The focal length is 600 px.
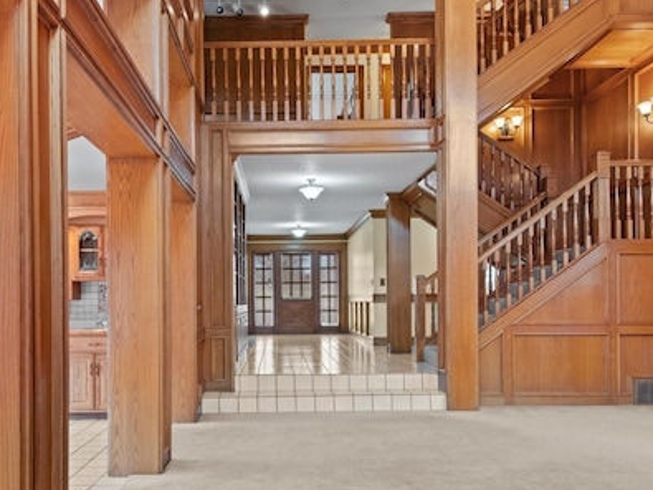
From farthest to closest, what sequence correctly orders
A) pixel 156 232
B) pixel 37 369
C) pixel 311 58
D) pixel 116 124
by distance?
pixel 311 58, pixel 156 232, pixel 116 124, pixel 37 369

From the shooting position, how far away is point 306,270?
49.8 ft

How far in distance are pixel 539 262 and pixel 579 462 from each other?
3.05 metres

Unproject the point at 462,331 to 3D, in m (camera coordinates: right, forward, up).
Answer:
(1.35, 6.18, -0.89)

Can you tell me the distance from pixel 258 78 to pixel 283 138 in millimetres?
1495

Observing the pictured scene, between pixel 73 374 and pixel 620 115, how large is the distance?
760 cm

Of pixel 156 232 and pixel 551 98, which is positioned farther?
pixel 551 98

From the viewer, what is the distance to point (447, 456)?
4310 mm

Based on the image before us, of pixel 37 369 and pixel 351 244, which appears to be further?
pixel 351 244

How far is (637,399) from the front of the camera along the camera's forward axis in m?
6.47

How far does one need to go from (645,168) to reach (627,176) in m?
0.36

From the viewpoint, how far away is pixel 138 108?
10.7ft

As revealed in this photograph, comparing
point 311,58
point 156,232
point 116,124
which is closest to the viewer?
point 116,124

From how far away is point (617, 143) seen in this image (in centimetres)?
865

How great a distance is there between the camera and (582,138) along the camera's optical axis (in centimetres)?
935

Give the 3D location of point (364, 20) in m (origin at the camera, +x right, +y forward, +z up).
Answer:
(0.54, 9.54, 3.34)

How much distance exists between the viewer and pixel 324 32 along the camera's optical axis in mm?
9613

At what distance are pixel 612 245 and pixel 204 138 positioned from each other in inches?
174

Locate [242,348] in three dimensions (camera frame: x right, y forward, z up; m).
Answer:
(-1.37, 9.56, -1.67)

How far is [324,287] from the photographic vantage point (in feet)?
49.8

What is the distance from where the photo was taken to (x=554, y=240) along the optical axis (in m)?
6.67

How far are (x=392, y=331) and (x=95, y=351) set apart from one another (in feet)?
16.1

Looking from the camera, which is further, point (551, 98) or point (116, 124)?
point (551, 98)
